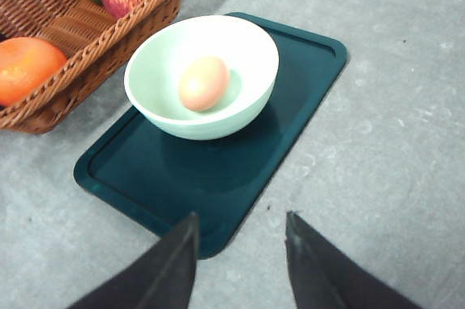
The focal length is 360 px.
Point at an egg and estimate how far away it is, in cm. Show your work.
Location: (205, 78)
Endpoints: (186, 106), (221, 59)
Span in the image = √((221 − 186)² + (106 − 59)²) = 59 px
Actual span ≈ 5.8 cm
Depth = focal length × actual span / span in the image = 360 × 5.8 / 59 = 35.4 cm
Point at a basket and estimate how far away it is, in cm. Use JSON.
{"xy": [43, 5], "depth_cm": 45.3}
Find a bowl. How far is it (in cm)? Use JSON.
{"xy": [247, 49], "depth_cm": 34.9}
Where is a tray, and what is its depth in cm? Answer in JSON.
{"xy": [157, 176], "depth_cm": 32.2}
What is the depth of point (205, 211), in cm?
29.6
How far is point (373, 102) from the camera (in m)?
0.347
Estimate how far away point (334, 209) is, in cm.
29.0
